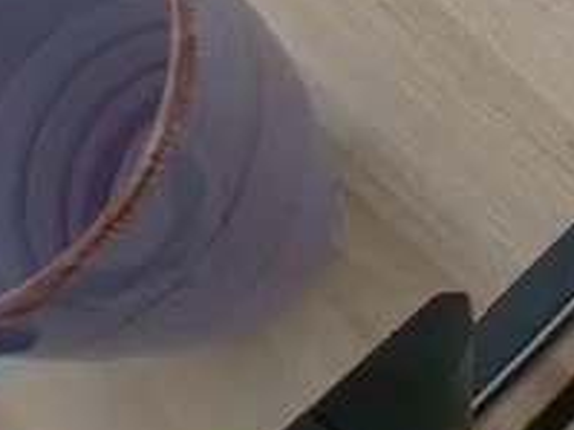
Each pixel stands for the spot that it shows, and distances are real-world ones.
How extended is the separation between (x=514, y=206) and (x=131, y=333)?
0.096 m

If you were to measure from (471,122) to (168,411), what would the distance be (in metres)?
0.105

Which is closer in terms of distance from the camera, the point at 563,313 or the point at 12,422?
the point at 563,313

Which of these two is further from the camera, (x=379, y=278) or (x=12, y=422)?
(x=12, y=422)

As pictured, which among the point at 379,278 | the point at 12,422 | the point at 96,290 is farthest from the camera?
the point at 12,422

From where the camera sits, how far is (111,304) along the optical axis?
16.1cm

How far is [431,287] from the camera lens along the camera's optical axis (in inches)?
9.00

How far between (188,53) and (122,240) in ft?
0.099

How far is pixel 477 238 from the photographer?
224mm

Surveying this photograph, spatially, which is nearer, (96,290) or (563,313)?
(96,290)

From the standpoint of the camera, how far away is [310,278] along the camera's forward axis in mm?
235

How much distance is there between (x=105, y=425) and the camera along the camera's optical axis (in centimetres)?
25.5

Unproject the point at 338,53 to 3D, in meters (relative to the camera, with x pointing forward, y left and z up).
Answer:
(0.251, -0.015, 0.043)

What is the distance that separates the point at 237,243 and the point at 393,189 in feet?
0.227

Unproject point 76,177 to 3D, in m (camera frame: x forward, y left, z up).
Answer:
(0.237, 0.048, 0.009)

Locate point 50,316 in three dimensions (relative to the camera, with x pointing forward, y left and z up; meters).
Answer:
(0.154, 0.035, -0.015)

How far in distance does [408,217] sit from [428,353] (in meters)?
0.149

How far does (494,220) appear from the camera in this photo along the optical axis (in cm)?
22.3

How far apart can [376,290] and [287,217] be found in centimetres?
4.7

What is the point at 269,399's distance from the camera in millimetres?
239

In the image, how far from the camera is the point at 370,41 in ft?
0.814

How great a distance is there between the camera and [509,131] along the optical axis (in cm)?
22.7

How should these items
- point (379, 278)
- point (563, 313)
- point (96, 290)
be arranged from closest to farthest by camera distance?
1. point (96, 290)
2. point (563, 313)
3. point (379, 278)
